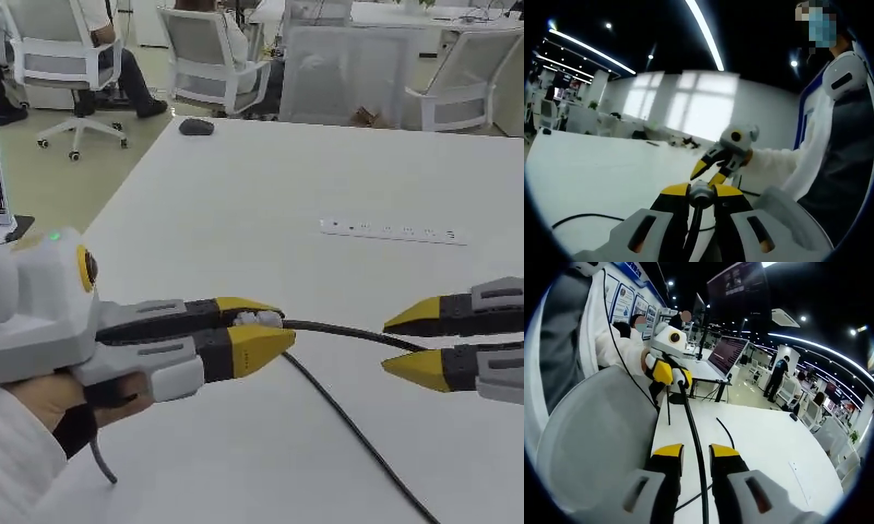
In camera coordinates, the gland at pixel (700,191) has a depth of 0.09 meters.
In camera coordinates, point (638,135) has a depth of 1.55 meters.
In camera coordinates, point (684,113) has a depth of 2.92 meters.
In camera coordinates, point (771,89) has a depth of 2.29 meters.
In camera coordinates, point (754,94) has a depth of 2.41 meters.
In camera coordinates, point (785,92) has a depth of 2.15 meters.
